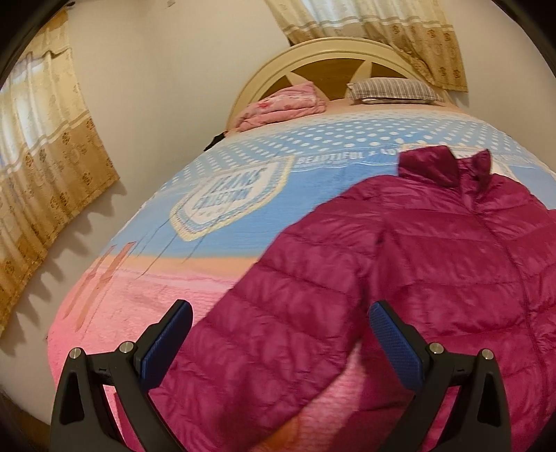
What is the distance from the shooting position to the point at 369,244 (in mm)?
208

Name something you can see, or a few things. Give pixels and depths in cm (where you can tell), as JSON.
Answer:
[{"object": "folded pink blanket", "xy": [281, 104], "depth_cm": 108.9}, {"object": "cream headboard", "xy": [313, 56]}, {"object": "striped pillow", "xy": [393, 90], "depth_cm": 93.1}, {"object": "magenta quilted puffer jacket", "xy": [452, 243], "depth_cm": 17.5}]

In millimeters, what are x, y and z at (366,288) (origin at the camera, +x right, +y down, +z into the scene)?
(80, 45, 185)

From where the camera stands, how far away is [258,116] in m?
1.138

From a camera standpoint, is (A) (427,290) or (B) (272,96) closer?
(A) (427,290)

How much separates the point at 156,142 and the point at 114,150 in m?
0.456

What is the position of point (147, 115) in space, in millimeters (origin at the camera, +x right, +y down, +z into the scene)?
(-1150, -1083, 1368)

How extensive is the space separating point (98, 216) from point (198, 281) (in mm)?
1373

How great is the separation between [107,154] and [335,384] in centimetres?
168.3

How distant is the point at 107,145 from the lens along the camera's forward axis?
107.0cm

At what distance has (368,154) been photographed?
474 mm

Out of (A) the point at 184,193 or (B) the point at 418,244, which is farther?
(A) the point at 184,193

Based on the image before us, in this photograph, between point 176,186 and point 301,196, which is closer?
point 301,196

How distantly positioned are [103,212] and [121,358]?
5.220 feet

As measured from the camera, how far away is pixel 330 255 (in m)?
0.221

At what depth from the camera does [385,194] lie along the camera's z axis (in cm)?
27.3

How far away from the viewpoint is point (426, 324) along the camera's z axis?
0.126m

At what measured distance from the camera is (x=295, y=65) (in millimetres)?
1207
